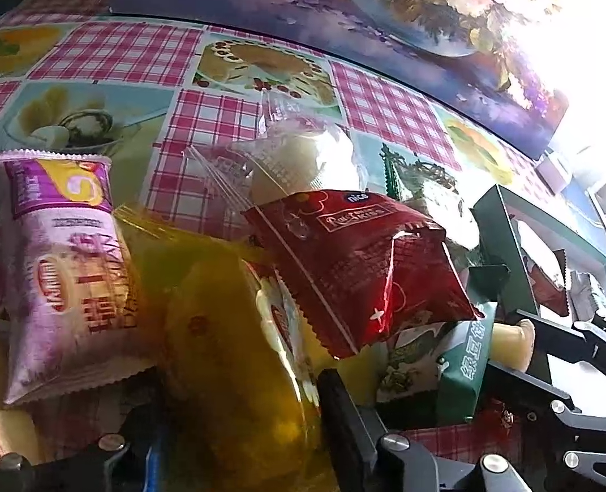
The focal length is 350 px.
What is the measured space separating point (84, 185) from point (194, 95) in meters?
0.13

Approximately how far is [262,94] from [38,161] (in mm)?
169

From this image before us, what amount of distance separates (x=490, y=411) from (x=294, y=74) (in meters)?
0.28

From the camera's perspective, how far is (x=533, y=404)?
11.9cm

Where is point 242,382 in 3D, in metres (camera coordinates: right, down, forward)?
(-0.015, 0.035, 0.083)

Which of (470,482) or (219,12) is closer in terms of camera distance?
(470,482)

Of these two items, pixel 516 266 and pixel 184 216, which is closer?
pixel 184 216

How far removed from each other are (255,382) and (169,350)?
27 millimetres

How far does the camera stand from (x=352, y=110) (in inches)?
10.60

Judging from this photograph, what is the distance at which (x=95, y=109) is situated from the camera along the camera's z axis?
6.96 inches

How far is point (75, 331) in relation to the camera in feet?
0.27

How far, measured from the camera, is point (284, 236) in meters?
0.12

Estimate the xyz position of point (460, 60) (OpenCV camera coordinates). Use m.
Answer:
(0.192, -0.221, 0.339)

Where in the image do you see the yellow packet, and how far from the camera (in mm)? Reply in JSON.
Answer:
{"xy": [234, 370], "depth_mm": 85}

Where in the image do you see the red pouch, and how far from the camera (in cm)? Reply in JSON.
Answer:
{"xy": [359, 268], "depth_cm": 10.3}

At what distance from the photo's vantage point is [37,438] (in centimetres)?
7.8

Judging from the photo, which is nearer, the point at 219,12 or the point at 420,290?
the point at 420,290

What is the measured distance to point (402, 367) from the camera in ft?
0.43

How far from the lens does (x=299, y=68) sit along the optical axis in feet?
0.93
